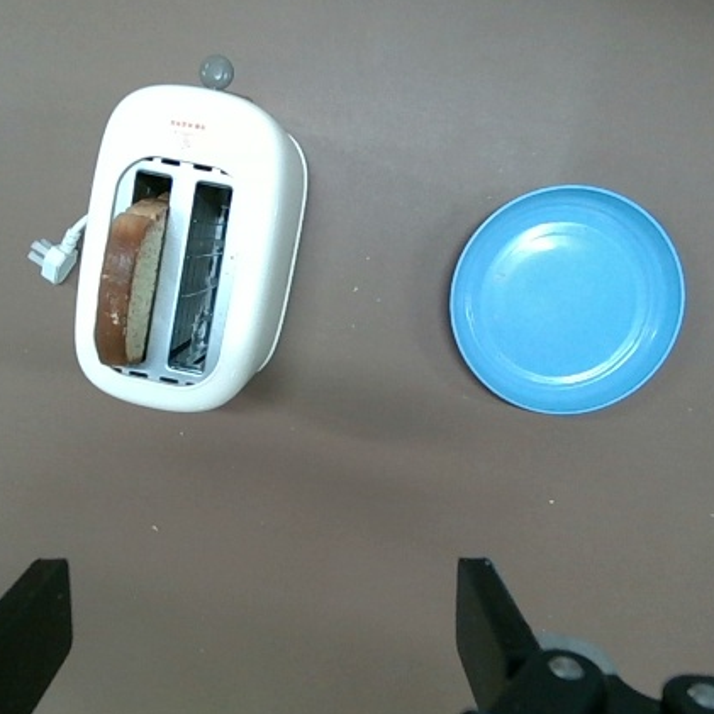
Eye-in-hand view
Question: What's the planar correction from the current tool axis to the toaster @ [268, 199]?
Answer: Left by 1.6 centimeters, then up by 12.1 centimeters.

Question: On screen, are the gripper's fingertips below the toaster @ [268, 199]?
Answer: Yes.

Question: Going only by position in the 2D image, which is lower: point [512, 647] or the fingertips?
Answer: Point [512, 647].

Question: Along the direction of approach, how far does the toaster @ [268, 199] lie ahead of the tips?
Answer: 28.4 centimeters.

